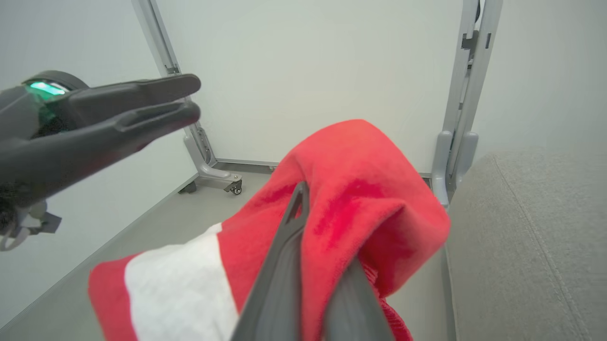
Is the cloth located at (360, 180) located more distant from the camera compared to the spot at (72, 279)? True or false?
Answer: false
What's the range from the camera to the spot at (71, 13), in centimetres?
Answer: about 56.2 centimeters
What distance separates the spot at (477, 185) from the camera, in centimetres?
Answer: about 39.9 centimeters
